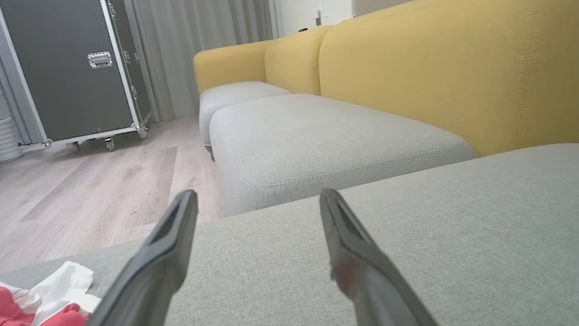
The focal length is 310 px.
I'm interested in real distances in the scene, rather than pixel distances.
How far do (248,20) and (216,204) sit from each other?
2.733m

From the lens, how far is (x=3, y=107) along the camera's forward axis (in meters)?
2.814

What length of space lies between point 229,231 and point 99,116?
235.5cm

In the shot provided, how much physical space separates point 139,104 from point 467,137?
96.65 inches

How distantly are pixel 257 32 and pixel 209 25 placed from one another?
0.528 m

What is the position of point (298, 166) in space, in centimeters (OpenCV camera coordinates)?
(1.7, 0.8, 66.7)

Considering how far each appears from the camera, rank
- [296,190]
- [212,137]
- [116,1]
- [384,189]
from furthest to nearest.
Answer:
[116,1] > [212,137] > [296,190] > [384,189]

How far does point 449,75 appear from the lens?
85.5cm

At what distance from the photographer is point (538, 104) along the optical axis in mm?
706

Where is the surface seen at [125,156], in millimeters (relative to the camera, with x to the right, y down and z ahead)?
(-1188, -48, 2163)

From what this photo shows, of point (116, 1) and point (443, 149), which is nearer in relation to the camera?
point (443, 149)

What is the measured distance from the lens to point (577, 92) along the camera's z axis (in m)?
0.716

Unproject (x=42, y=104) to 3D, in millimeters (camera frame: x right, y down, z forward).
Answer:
(-1807, -433, 2102)

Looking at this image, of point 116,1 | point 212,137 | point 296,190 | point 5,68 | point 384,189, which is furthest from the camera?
point 5,68

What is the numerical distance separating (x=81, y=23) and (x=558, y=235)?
2.651 m

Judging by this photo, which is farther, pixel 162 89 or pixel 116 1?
pixel 162 89

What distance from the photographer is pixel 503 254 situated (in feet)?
0.968

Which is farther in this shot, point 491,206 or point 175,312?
point 491,206

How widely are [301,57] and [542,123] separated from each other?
133.0cm

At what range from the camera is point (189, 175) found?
1675mm

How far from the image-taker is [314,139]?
30.43 inches

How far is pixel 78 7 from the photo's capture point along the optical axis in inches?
79.30

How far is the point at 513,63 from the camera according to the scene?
70.0 centimetres
